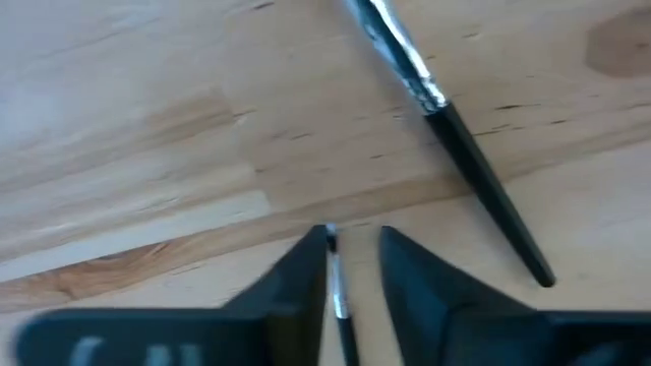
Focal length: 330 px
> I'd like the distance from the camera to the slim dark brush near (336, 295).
123 millimetres
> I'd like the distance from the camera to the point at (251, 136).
90 millimetres
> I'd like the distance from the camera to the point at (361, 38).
77 millimetres
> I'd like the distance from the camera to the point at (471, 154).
89 millimetres
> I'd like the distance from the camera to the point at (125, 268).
115 millimetres
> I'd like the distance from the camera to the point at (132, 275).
117 millimetres
